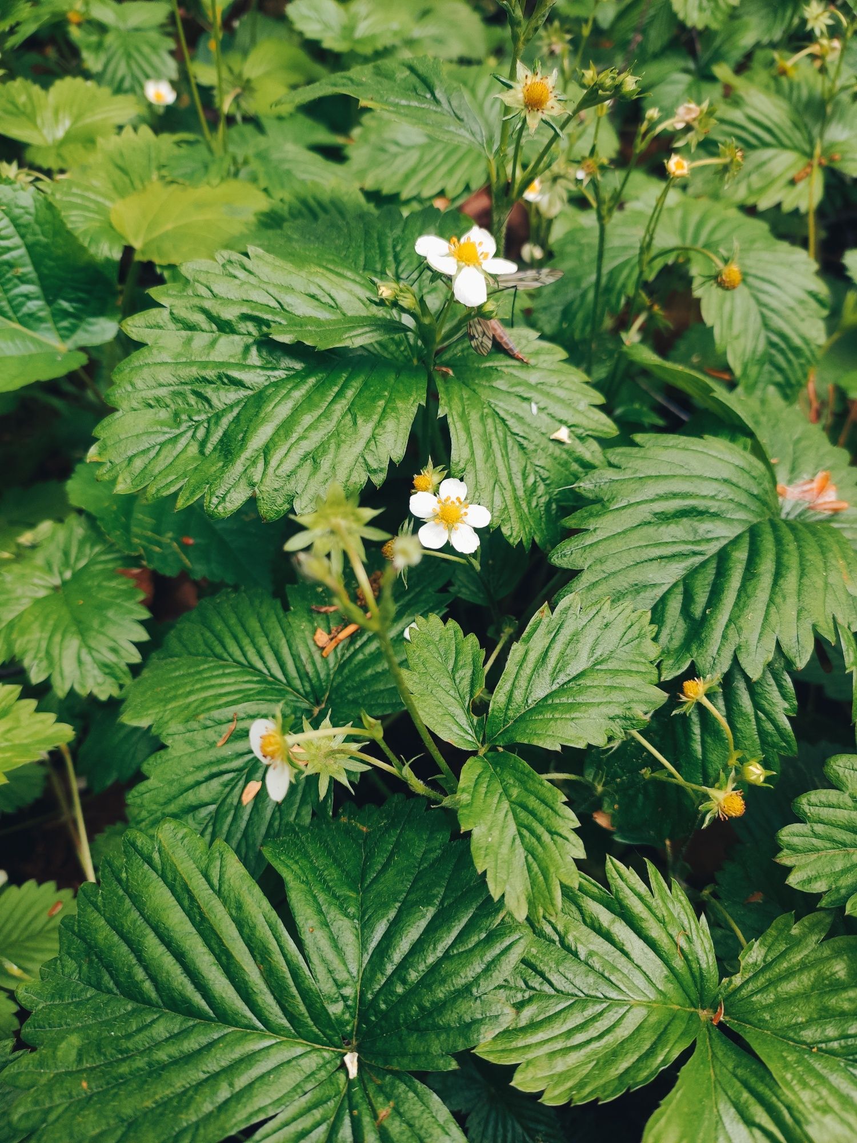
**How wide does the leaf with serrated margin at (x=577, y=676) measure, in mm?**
22 mm

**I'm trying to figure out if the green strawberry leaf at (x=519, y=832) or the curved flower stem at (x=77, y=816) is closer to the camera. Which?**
The green strawberry leaf

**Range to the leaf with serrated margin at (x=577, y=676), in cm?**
15.0 cm

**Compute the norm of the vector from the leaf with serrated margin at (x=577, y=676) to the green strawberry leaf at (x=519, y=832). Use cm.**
2.6 cm

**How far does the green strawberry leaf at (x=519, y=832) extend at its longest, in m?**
0.023 m

